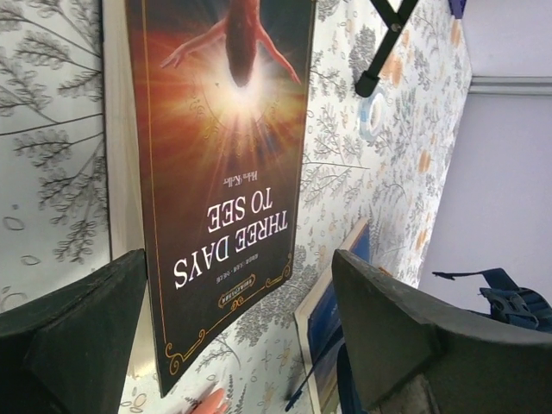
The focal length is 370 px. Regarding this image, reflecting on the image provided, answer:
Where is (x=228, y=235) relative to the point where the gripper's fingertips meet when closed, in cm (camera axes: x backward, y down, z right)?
(-5.5, -0.5, -1.2)

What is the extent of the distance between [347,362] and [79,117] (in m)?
0.380

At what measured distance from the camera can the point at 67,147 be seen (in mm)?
129

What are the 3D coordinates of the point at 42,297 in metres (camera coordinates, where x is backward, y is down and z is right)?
(-0.089, 0.023, -0.059)

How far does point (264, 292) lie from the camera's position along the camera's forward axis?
257mm

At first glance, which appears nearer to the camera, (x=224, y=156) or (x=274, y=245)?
(x=224, y=156)

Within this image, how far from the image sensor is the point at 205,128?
6.77 inches

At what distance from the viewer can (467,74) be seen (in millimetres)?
760

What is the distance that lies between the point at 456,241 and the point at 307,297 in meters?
0.595

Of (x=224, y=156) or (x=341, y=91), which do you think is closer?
(x=224, y=156)

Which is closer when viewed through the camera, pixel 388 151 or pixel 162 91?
pixel 162 91

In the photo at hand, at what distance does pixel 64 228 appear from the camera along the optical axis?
13.4cm

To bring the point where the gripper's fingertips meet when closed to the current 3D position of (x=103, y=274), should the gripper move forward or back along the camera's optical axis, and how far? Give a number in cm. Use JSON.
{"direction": "back", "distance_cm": 4.2}

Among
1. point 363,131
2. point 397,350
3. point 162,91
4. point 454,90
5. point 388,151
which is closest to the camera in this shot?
point 397,350

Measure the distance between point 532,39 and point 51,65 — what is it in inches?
29.12

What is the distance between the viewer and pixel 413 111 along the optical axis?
0.494 metres

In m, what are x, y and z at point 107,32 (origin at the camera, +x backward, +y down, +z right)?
(-0.130, -0.064, -0.061)

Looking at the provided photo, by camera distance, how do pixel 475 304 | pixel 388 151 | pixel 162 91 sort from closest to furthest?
pixel 162 91
pixel 388 151
pixel 475 304

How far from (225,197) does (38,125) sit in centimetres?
9.5

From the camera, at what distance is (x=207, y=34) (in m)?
0.162

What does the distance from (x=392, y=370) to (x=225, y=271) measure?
0.130m

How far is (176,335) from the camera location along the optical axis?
0.599ft

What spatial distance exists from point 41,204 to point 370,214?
0.366m

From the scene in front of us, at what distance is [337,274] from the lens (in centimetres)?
14.4

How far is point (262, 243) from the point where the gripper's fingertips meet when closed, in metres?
0.091

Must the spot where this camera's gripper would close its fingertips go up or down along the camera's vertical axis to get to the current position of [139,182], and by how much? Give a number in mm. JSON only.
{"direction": "up", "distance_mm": 30}

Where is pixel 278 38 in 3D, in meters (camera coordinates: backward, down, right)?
(-0.210, -0.095, 0.001)
